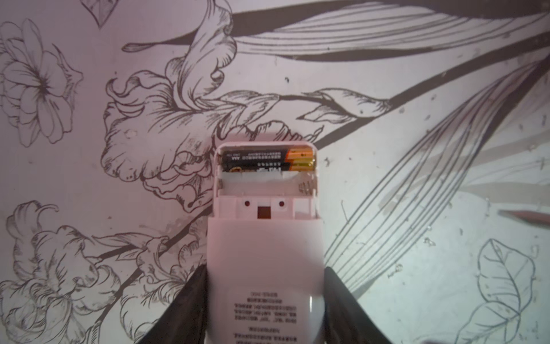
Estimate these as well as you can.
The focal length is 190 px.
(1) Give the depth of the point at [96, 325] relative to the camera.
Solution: Depth: 12.4 centimeters.
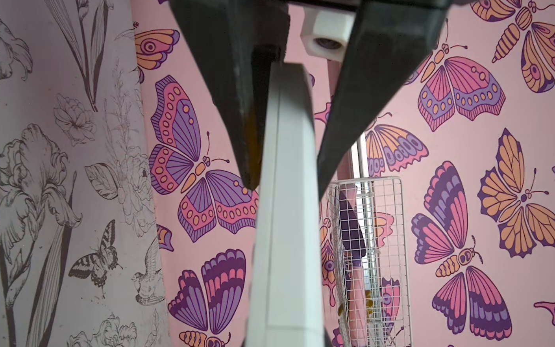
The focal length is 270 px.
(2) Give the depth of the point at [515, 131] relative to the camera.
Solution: Depth: 54.2 centimeters.
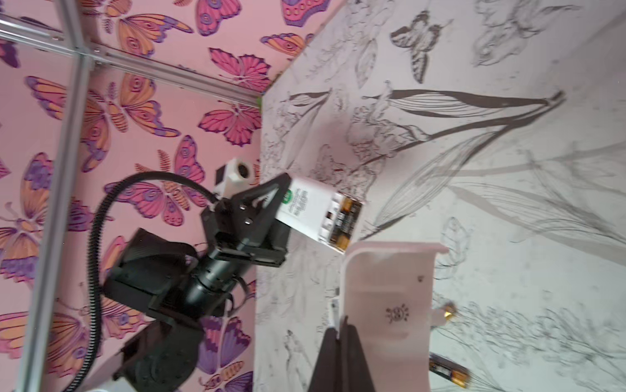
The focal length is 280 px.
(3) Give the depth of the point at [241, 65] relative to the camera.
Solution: Depth: 71.2 centimeters.
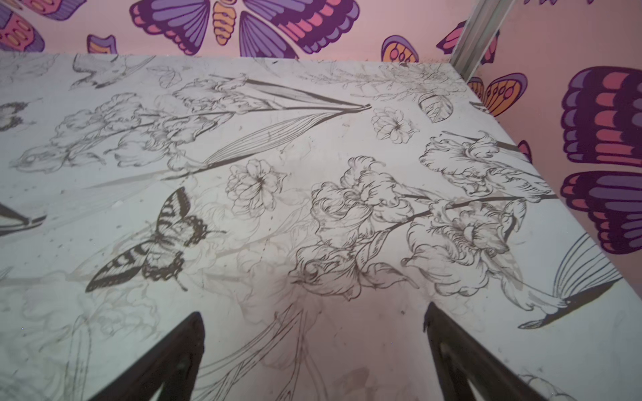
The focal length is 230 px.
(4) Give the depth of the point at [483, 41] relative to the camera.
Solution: Depth: 36.7 centimeters.
